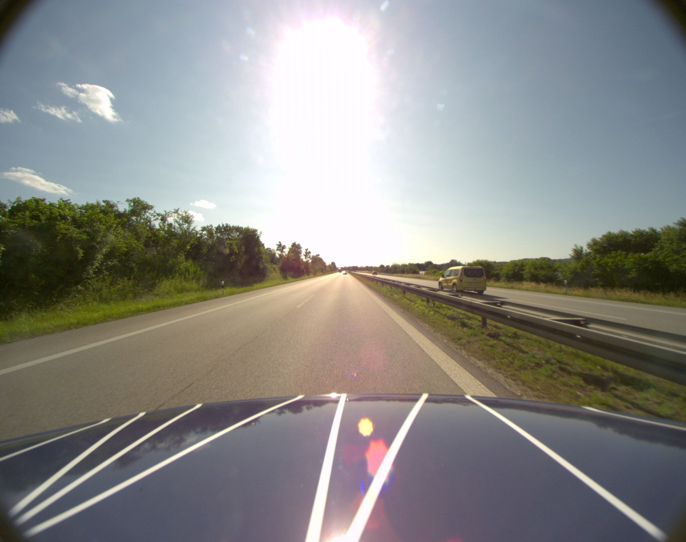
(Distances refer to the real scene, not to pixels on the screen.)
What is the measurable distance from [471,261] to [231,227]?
41.6 meters

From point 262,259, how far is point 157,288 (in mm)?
18026

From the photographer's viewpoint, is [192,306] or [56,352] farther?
[192,306]

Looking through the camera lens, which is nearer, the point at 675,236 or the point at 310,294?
the point at 310,294

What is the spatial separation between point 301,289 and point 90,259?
13.7 m

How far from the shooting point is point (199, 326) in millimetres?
7856

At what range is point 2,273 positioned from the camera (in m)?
8.79

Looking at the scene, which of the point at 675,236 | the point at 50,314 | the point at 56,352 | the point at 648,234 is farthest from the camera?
the point at 648,234

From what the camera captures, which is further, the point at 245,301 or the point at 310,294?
the point at 310,294

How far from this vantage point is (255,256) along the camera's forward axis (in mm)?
31105

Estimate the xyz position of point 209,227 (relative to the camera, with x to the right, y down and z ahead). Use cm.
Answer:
(-1622, -556, 2896)

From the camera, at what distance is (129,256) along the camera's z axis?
49.1 feet

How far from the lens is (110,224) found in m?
12.3

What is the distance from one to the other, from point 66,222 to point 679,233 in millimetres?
104678

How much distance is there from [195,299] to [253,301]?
3.67m

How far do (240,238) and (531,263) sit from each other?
132 ft

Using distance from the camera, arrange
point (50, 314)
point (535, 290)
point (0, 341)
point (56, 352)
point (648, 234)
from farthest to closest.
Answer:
point (648, 234) → point (535, 290) → point (50, 314) → point (0, 341) → point (56, 352)

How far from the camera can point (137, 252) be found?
15418mm

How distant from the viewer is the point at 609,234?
74.0 meters

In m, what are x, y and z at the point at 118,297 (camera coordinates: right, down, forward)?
(-11.96, 1.29, 12.77)

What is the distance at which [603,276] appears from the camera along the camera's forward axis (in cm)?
2360

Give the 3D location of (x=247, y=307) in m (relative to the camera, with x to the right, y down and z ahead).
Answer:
(-4.71, 1.65, 11.71)

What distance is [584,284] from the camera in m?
25.5
